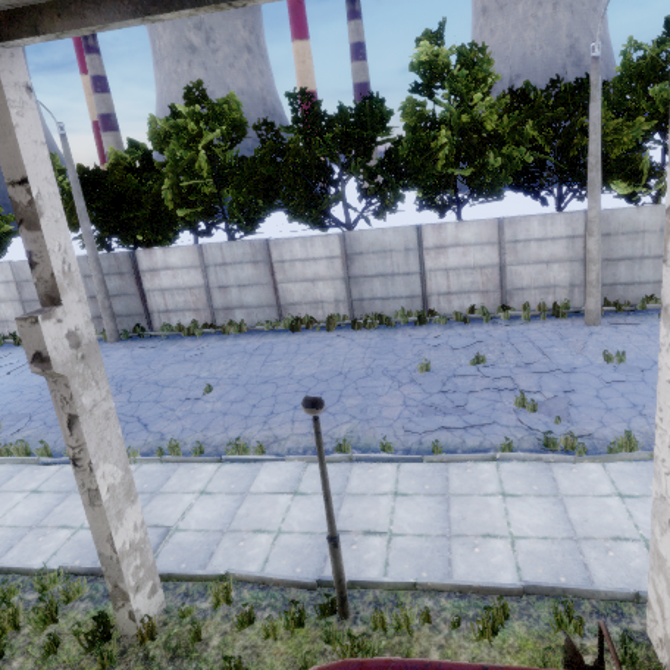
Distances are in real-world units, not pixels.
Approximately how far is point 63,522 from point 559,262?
1652 cm

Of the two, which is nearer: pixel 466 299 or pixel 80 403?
pixel 80 403

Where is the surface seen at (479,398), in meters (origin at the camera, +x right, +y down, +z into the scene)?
(3.78, 1.58, 12.17)

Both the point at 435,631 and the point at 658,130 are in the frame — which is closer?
the point at 435,631

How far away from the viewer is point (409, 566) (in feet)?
25.4

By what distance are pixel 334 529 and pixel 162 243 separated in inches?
799

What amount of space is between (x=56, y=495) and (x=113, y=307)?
12133mm

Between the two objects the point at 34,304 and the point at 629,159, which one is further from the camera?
the point at 34,304

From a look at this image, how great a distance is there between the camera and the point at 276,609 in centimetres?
743

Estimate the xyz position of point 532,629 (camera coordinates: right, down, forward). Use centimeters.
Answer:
(262, 382, 647)

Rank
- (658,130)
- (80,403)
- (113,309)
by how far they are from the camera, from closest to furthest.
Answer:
(80,403)
(658,130)
(113,309)

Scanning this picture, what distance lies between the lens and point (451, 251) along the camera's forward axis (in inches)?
690

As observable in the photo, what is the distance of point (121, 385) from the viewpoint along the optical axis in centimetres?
1629

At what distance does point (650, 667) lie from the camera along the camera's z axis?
19.0 ft

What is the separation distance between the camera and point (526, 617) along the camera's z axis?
261 inches

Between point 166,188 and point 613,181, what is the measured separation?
64.1 feet

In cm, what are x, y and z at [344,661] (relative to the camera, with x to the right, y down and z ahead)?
(6, 161, 256)

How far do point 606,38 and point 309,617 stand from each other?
9134 cm

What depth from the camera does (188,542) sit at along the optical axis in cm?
899

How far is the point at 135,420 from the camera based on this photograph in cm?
1373

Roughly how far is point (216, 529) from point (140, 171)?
18.8 m

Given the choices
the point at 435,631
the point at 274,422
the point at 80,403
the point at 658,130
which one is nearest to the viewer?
the point at 80,403

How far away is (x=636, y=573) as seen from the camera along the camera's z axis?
694cm
